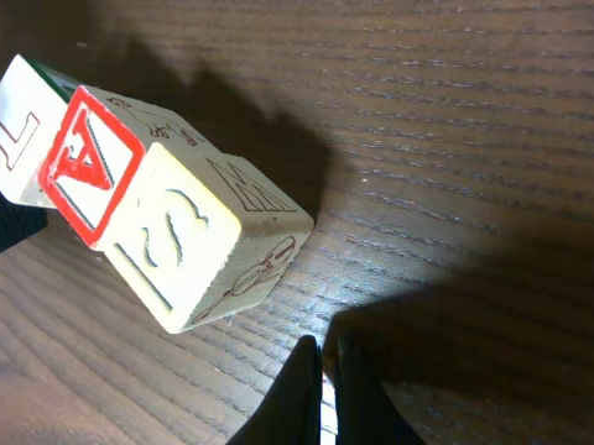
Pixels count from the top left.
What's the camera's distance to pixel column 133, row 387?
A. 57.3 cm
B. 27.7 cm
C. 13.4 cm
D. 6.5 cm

C

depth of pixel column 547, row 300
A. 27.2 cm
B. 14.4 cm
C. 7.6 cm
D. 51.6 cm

C

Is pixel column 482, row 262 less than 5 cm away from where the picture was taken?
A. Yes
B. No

B

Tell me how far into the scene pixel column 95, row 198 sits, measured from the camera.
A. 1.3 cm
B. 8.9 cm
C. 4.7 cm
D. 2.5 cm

B

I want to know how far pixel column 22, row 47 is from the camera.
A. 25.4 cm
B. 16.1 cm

B

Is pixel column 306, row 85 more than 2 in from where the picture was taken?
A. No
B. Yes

B

